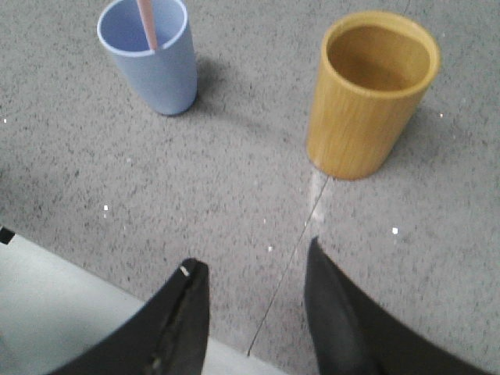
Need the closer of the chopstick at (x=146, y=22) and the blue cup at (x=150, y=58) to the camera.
Pretty sure it's the chopstick.
